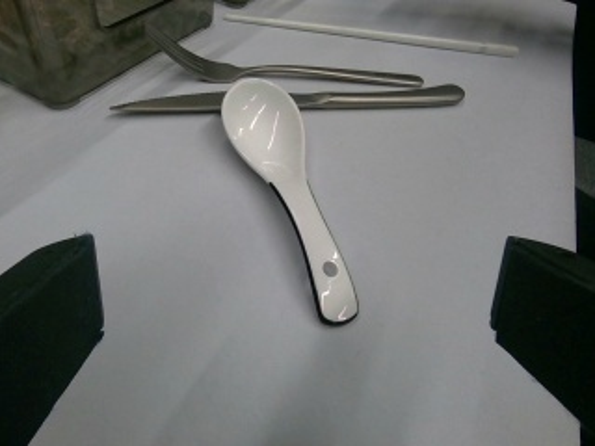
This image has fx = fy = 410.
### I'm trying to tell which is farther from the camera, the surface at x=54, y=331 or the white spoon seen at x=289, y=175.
The white spoon seen at x=289, y=175.

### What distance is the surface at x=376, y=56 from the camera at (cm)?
Around 31.2 centimeters.

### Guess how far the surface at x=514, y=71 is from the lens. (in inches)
Around 13.3 inches.

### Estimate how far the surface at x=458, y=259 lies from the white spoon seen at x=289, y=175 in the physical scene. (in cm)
Around 8.8 centimeters.

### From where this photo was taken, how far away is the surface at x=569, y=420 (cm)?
Around 15.6 centimeters.

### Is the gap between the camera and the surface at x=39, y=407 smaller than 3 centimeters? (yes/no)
No.

